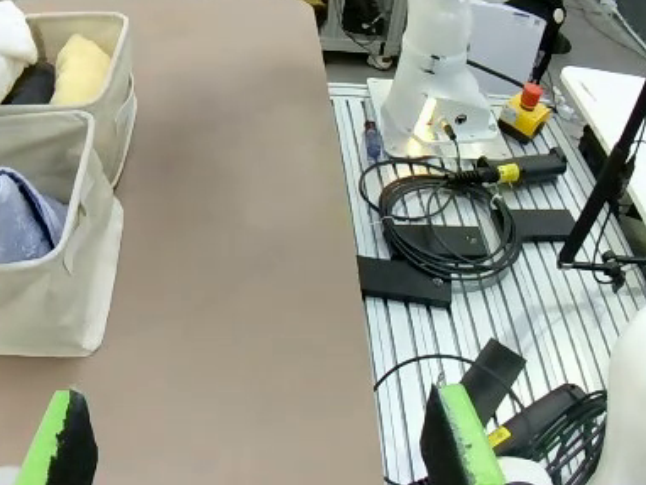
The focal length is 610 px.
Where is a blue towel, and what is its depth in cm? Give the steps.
Location: (21, 220)
Endpoints: (19, 175), (30, 259)
Size in the image = sqrt((30 - 19)**2 + (259 - 175)**2) = 85 px
Physical size ~ 7.1 cm
Depth = focal length * physical size / size in the image = 610 * 7.1 / 85 = 51.0 cm
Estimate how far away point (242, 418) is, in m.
0.539
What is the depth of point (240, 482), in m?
0.497
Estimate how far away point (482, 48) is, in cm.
221.7
